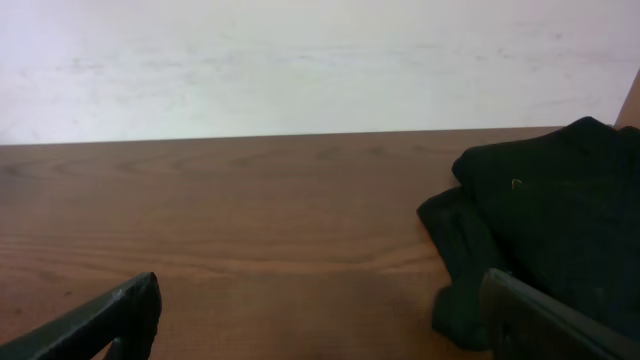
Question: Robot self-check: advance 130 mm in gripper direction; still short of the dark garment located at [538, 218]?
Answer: Yes.

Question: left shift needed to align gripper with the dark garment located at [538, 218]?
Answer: No.

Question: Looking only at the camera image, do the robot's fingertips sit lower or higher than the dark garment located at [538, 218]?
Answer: Lower.

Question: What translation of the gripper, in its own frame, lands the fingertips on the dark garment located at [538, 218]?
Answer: 196 mm right, then 80 mm down, then 176 mm forward.

